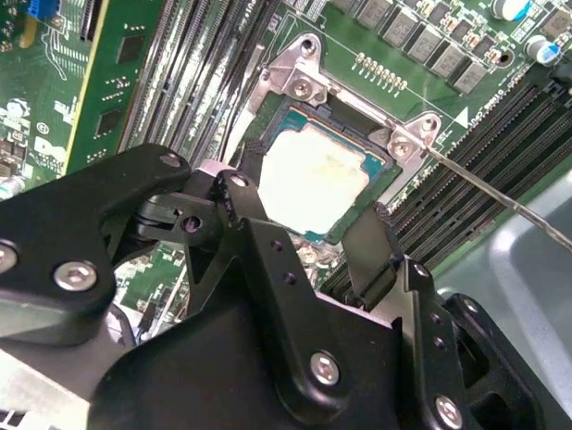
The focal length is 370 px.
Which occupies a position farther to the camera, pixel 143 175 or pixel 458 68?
pixel 458 68

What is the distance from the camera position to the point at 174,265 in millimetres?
206

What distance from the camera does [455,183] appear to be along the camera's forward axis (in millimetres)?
157

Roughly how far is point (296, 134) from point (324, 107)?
0.015 meters

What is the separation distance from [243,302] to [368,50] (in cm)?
10.1

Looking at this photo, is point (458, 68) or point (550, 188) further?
point (550, 188)

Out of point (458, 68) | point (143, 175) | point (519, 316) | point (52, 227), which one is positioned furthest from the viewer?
point (519, 316)

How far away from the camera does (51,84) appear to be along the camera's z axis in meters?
0.147

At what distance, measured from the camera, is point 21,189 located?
18.0cm

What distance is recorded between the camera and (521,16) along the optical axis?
0.368 feet

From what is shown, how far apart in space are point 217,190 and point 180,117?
0.057m

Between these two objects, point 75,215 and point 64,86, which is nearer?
point 75,215

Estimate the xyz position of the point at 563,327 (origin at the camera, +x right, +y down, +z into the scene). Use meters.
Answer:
(0.100, 0.040, 0.131)

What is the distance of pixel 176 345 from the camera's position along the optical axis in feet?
0.199

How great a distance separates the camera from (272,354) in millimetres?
64

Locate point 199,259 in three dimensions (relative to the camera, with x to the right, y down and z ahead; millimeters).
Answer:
(-25, 13, 106)

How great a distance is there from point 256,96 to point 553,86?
4.00 inches

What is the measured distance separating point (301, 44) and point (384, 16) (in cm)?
3.0

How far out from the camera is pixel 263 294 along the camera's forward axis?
0.235 ft

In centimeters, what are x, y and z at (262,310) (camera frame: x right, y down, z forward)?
(-0.4, 1.8, 7.0)

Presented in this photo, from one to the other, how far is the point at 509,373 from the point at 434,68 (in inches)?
3.82

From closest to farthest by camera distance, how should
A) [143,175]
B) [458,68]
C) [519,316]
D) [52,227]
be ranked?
[52,227] → [143,175] → [458,68] → [519,316]

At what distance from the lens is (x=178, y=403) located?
53mm
